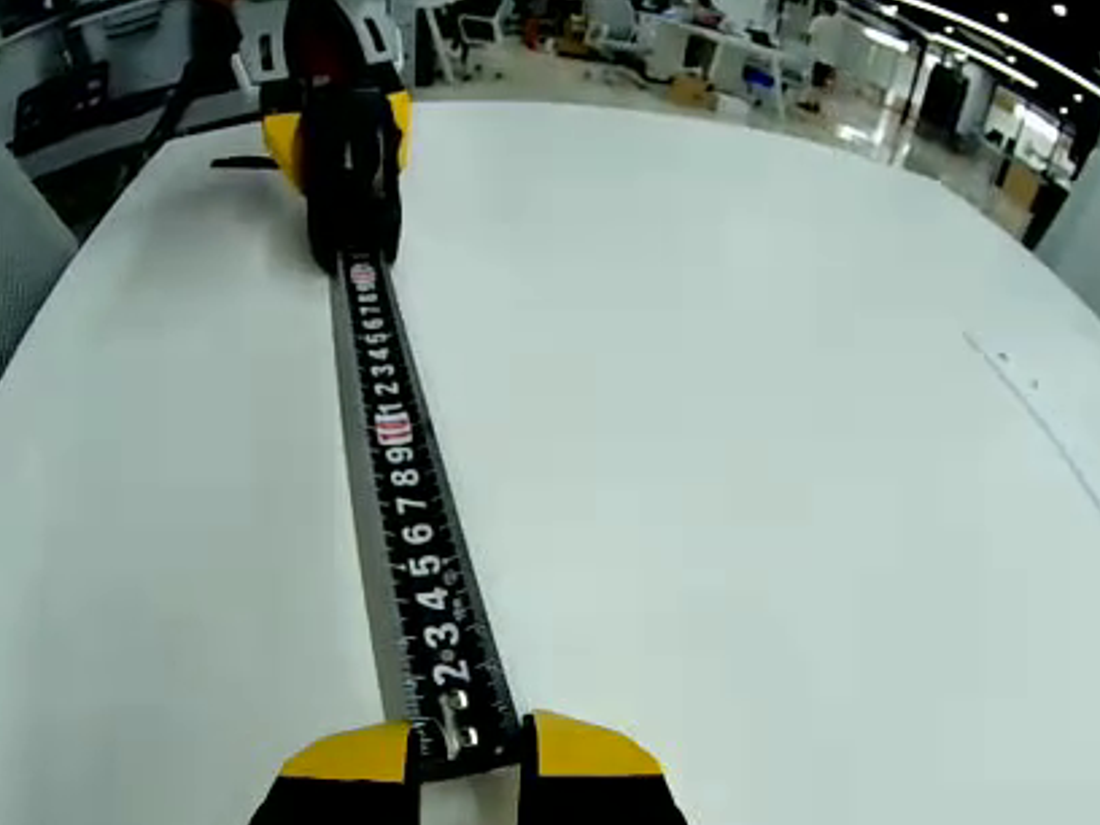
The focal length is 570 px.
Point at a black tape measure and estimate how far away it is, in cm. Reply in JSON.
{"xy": [440, 667], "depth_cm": 12.4}
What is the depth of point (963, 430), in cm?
20.7
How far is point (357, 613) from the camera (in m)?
0.145
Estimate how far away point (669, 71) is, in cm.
374.7
